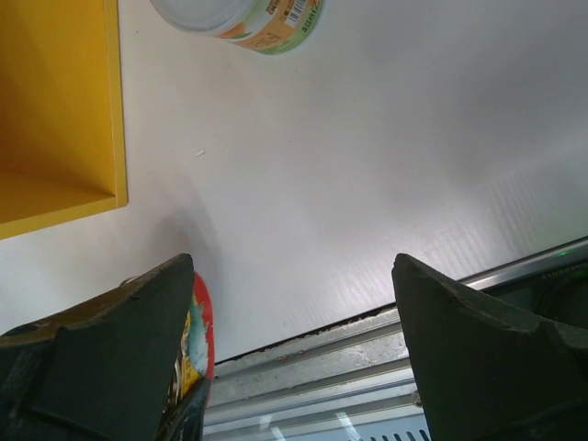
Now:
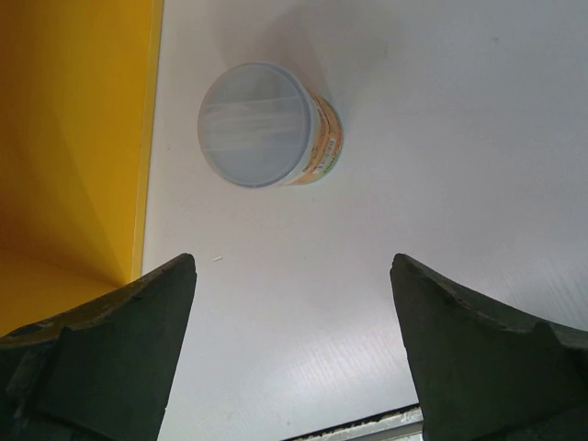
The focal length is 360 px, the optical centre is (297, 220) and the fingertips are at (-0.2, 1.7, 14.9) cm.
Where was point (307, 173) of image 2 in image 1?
[275, 18]
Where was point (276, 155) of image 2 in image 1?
out of view
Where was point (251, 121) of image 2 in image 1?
out of view
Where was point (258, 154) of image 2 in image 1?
out of view
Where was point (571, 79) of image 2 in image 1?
out of view
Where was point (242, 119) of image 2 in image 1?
out of view
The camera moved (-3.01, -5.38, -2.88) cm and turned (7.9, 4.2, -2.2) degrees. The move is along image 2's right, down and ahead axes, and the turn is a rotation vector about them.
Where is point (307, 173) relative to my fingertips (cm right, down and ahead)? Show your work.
Match in image 1: (275, 18)
Lens distortion: small
Corrected for the turn = (275, 18) rotated by (-7.9, -4.2, 2.2) degrees = (257, 77)
Shift in y = 77 - 173 = -96 px
Pixels from centre = 77 - 220 = -143 px
Depth = (focal length * move down - pixels from centre * move ahead) / shift = (360 * (-5.38) - (-143) * (-2.88)) / (-96) = (-1936.8 - 411.84) / (-96) = -2348.64 / (-96) = 24.5 cm
Right of the camera = (x - centre x) * depth / focal length = (307 - 297) * 24.5 / 360 = 0.7 cm
Down from the camera = (y - centre y) * depth / focal length = (173 - 220) * 24.5 / 360 = -3.2 cm
From the fingertips = (right, down, depth) - fingertips = (0.7, -3.2, 24.5) - (-0.2, 1.7, 14.9) = (0.9, -4.9, 9.6) cm
If I closed now, would that point be between the fingertips? no
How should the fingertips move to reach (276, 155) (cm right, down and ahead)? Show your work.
Match in image 1: out of view, so can't triangulate
Depth ≈ 21.0 cm
Right of the camera = (x - centre x) * depth / focal length = (276 - 297) * 21.0 / 360 = -1.2 cm
Down from the camera = (y - centre y) * depth / focal length = (155 - 220) * 21.0 / 360 = -3.8 cm
From the fingertips = (right, down, depth) - fingertips = (-1.2, -3.8, 21.0) - (-0.2, 1.7, 14.9) = (-1.0, -5.5, 6.1) cm
If I closed now, would that point be between the fingertips? no
